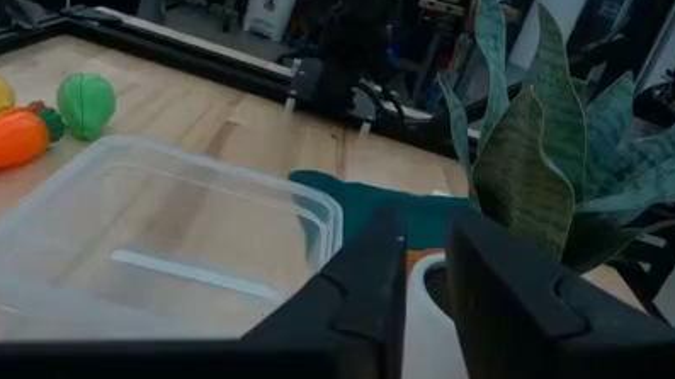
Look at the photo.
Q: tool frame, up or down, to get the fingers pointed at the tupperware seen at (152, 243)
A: down
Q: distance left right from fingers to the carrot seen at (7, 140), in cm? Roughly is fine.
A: left: 28
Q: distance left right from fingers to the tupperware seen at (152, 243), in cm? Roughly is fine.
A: left: 17
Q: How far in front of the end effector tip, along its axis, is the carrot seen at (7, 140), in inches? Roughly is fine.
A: 11
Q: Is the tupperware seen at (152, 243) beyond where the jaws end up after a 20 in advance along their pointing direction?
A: no
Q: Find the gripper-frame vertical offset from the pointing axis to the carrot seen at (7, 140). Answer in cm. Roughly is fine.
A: down: 8
